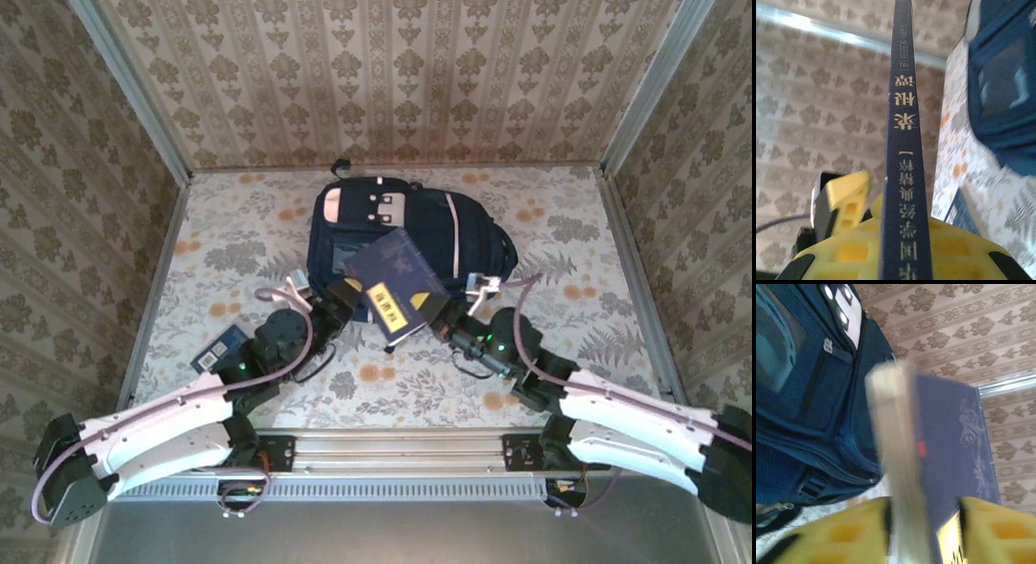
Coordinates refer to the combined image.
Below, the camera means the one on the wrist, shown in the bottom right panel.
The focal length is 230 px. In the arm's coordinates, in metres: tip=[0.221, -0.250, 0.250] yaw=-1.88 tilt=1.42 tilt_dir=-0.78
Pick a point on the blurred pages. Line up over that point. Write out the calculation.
Blurred pages: pixel (899, 459)
Spot straight below the gripper: (925, 507)
Offset right in the picture ~ -0.019 m
Offset up in the picture ~ 0.014 m
Picture right, in the arm's axes = (cos(yaw), sin(yaw)) = (cos(-1.88), sin(-1.88)) = (-0.304, -0.953)
Picture up, in the arm's axes = (-sin(yaw), cos(yaw)) = (0.953, -0.304)
Move = offset right * picture right + offset up * picture up = -0.019 * (-0.304, -0.953) + 0.014 * (0.953, -0.304) = (0.019, 0.014) m
New position = tip + move = (0.221, -0.250) + (0.019, 0.014) = (0.240, -0.236) m
Length of the move = sqrt(0.019**2 + 0.014**2) = 0.024 m
Lined up before the move (within 0.02 m)? 0.024 >= 0.02, so no
